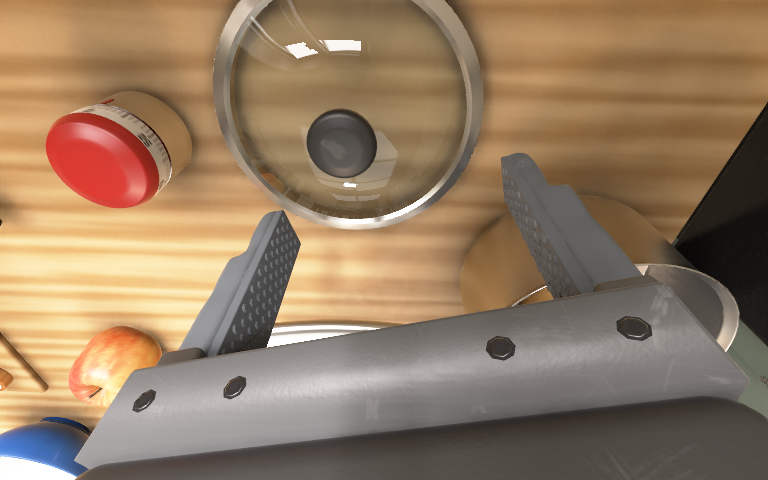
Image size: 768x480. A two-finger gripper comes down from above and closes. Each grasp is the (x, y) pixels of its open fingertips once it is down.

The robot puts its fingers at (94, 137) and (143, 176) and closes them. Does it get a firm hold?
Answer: No

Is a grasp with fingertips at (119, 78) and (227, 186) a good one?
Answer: No

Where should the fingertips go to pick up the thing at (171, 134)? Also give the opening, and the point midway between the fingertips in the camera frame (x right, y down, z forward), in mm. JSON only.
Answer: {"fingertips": [[68, 89], [176, 198]], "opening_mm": 84, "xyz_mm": [-169, -60, 236]}

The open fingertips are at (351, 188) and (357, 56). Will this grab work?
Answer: Yes

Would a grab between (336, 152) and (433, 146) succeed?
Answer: No

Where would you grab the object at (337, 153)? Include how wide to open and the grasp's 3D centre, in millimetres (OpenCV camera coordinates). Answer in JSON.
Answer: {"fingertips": [[298, 112], [392, 144]], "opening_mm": 62, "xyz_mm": [-24, -71, 228]}

